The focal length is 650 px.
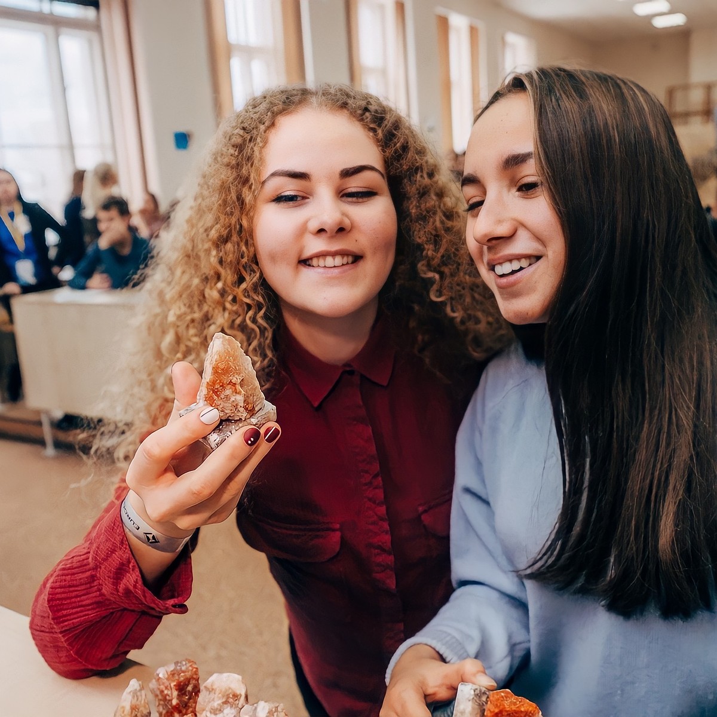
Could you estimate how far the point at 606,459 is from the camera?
827 millimetres

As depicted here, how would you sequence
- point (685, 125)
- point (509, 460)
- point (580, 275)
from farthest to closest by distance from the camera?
point (685, 125) → point (509, 460) → point (580, 275)

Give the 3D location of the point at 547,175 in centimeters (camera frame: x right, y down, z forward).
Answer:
(21, -21, 73)

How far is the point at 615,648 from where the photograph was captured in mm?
833

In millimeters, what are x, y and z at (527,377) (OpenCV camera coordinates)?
(247, 28, 950)

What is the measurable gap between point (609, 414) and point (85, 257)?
696mm

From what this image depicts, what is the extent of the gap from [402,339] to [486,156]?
1.11ft

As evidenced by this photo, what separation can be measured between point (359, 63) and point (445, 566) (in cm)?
114

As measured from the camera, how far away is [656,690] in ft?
2.69

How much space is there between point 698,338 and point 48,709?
2.98 ft

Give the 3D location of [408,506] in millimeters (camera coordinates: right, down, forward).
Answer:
(74, 218, 959)

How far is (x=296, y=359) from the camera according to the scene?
941 millimetres

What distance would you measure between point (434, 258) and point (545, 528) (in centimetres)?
43

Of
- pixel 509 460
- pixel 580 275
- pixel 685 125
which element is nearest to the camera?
pixel 580 275

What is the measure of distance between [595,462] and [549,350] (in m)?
0.15

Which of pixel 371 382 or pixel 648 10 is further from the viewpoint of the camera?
pixel 648 10

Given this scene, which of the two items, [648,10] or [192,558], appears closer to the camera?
[192,558]

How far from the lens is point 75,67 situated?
0.77 metres

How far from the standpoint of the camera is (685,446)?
794mm

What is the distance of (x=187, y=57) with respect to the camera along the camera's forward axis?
0.96 metres

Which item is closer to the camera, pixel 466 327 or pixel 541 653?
pixel 541 653

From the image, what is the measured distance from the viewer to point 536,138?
0.74 meters

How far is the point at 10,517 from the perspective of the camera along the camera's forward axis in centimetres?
79
